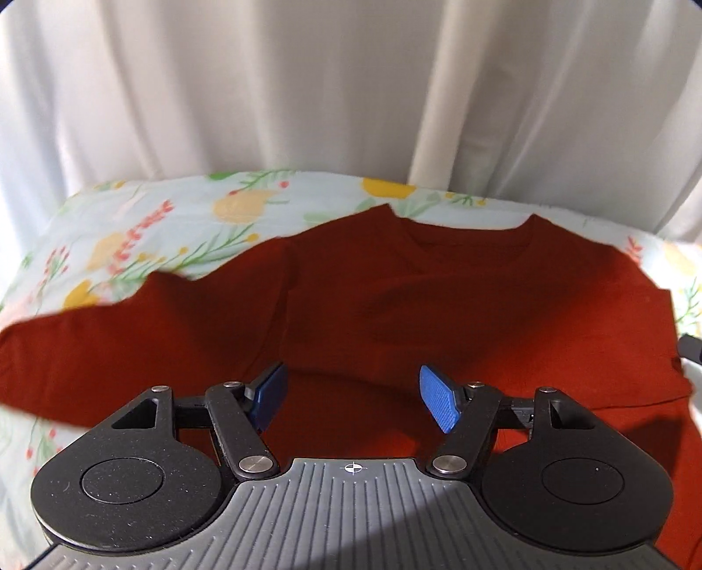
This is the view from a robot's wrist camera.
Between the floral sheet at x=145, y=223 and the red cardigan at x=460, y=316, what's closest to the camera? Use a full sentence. Of the floral sheet at x=145, y=223 and the red cardigan at x=460, y=316, nearest the camera position is the red cardigan.
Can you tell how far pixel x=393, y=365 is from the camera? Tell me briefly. Pixel x=393, y=365 sits 23.0 cm from the camera.
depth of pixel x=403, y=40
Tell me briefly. The depth of pixel x=403, y=40 is 25.8 cm.
